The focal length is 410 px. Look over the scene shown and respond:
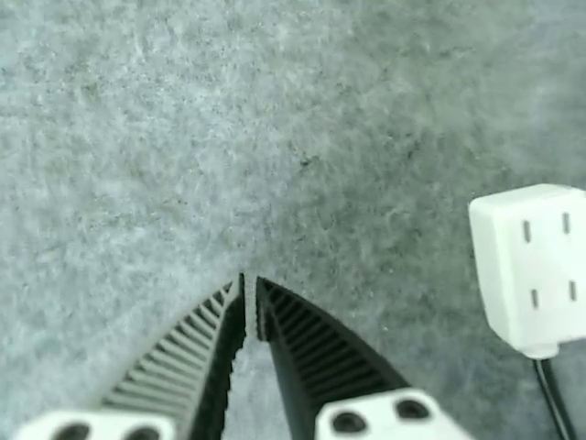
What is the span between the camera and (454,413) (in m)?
0.148

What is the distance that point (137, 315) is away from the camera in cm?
15.3

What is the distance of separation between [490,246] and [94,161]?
5.57 inches

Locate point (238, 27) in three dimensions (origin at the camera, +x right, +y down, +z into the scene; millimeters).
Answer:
(-20, -71, 154)

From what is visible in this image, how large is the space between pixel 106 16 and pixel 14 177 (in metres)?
0.070

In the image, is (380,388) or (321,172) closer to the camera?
(380,388)

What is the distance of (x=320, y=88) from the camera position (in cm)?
15.2

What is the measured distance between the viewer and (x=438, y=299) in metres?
0.149

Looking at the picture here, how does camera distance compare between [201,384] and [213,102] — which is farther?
[213,102]

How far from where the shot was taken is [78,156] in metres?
0.155

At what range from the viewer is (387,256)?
0.149 metres

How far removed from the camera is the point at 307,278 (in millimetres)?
150

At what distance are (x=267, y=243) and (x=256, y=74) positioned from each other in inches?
2.46

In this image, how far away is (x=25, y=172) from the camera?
0.156m

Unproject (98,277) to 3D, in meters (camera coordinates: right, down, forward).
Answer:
(-0.072, 0.021, 0.154)

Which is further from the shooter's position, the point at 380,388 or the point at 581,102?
the point at 581,102

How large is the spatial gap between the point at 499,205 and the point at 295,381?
3.33 inches
